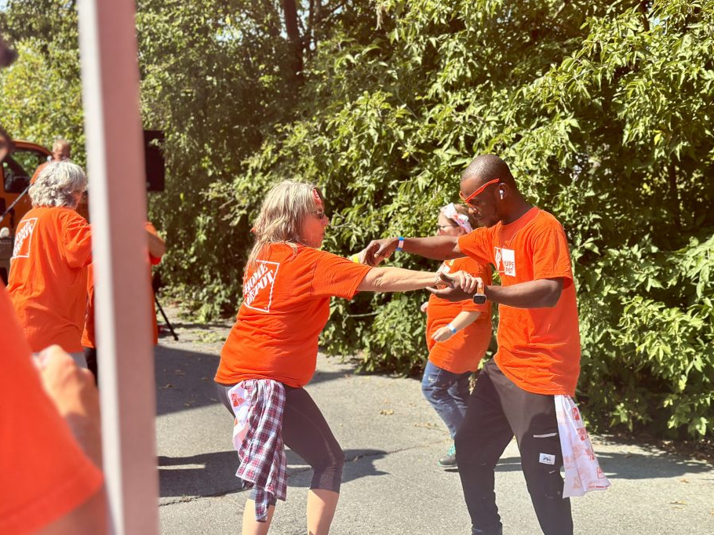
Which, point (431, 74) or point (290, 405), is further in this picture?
point (431, 74)

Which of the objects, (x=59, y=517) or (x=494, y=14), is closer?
(x=59, y=517)

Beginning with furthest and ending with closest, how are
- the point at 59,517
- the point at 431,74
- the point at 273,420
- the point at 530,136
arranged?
1. the point at 431,74
2. the point at 530,136
3. the point at 273,420
4. the point at 59,517

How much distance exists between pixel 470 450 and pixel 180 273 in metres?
10.4

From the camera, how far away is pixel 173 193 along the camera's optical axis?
12.7 metres

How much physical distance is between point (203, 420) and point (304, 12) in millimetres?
6746

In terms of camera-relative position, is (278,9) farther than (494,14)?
Yes

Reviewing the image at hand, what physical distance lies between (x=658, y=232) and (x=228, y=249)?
7626 mm

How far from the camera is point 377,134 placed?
8.15m

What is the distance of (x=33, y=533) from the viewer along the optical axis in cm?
96

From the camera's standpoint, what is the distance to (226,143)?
1179cm

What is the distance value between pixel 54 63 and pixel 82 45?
14.2 meters

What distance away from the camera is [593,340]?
6.43 metres

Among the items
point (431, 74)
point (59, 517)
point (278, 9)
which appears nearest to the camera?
point (59, 517)

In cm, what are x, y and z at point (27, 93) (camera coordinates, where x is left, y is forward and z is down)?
(931, 2393, -490)

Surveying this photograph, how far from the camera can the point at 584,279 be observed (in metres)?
6.65

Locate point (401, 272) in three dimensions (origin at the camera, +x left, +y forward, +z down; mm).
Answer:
(-194, 3740, 22)

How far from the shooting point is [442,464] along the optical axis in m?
6.14

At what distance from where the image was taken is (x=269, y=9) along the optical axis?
11457 mm

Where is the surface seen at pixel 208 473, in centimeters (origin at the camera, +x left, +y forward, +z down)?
(105, 601, 145)

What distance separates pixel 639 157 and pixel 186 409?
453 cm

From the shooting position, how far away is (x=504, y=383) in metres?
4.06

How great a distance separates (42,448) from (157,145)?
11.2m
